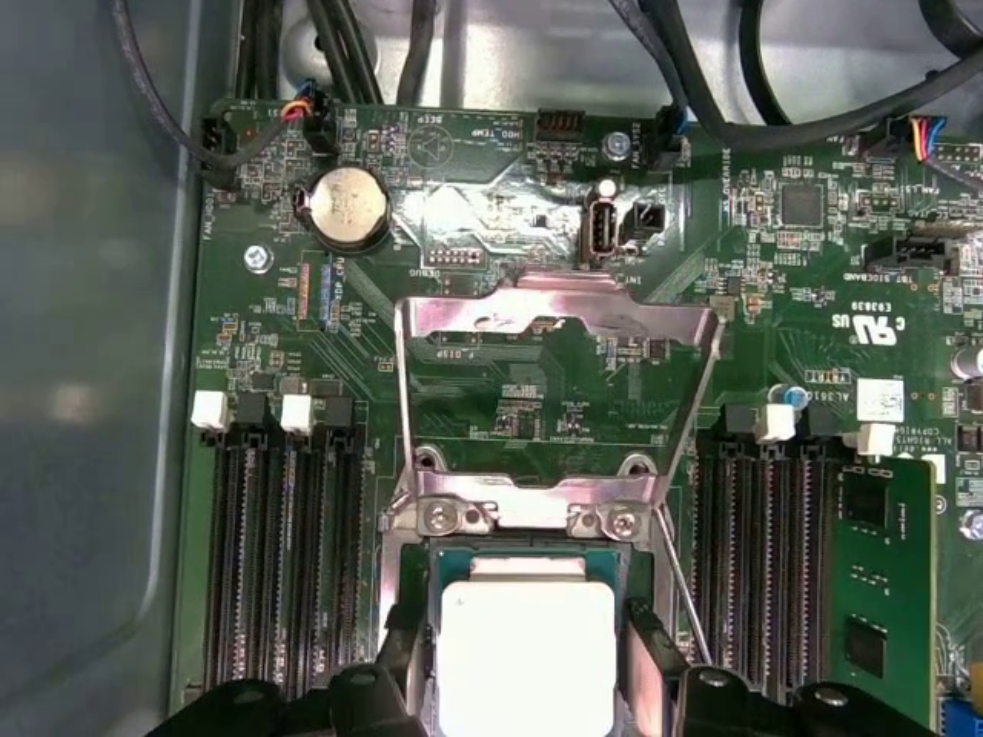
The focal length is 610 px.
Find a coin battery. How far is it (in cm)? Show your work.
Location: (347, 209)
Edges: (316, 177), (382, 242)
Apparent size = √((382 - 316)² + (242 - 177)²) = 93 px
Actual size ≈ 2.3 cm
Distance = focal length · actual size / apparent size = 610 · 2.3 / 93 = 15.1 cm
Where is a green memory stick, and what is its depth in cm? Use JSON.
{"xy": [883, 584], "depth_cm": 13.9}
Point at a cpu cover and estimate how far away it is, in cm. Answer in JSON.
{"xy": [615, 301], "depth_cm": 16.0}
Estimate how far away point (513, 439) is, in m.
0.160
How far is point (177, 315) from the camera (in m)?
0.155
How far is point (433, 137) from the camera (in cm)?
16.4
